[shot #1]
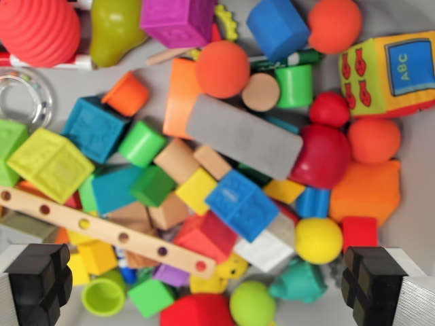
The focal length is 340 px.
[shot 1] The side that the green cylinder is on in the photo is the right.
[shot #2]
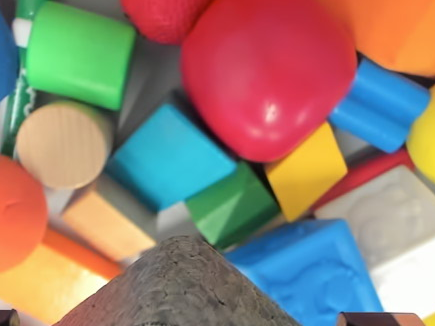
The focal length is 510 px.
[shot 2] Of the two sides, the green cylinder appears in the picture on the left.
